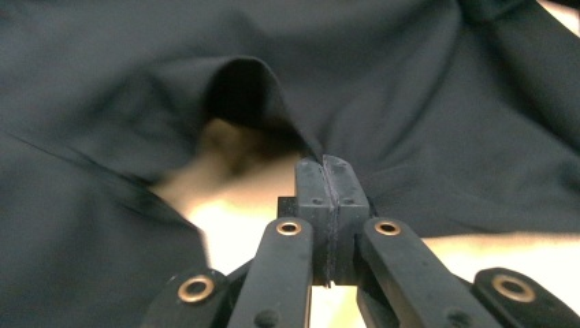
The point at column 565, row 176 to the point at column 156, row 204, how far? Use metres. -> Approximately 0.237 m.
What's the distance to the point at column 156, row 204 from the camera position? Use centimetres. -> Approximately 16.0 cm.
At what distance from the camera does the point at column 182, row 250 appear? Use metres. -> Approximately 0.141 m.
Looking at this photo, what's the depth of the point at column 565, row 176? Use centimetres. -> Approximately 17.5 cm.
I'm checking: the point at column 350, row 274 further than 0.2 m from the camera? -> No.
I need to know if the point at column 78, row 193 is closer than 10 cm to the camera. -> No.
